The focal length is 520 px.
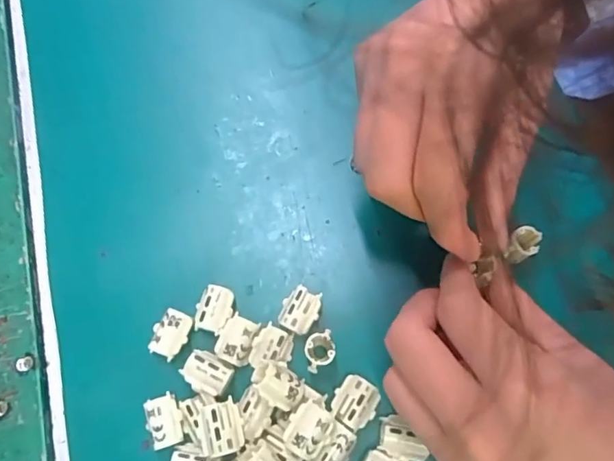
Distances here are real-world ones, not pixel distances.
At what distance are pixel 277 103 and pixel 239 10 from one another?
0.07 meters

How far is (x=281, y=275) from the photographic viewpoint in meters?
0.27

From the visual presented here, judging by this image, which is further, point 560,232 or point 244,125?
point 244,125

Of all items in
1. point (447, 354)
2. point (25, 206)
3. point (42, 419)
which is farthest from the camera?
point (25, 206)

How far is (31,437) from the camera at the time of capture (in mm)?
247

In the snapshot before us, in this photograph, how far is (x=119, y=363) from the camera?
0.858 feet

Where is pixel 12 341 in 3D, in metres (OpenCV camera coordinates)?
(-0.146, 0.055, 0.259)

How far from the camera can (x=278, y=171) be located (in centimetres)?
28.8

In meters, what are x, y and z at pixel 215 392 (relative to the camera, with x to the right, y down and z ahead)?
(-0.042, 0.075, 0.242)

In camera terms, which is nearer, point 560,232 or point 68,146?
point 560,232

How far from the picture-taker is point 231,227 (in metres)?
0.28

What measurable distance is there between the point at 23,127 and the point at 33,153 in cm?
1.8

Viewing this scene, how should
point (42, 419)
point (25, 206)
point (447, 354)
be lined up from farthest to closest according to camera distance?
1. point (25, 206)
2. point (42, 419)
3. point (447, 354)

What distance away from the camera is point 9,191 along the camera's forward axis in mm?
282

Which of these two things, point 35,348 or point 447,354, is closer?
point 447,354

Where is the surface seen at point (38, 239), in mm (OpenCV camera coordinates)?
(-144, 4, 278)

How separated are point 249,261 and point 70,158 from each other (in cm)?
12.0

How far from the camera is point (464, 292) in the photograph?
221mm

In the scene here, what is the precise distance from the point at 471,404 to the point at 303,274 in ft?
0.36

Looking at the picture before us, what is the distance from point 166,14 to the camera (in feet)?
1.06

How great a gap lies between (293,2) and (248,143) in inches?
4.07

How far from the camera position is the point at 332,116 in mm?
298

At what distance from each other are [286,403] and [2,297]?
156 mm
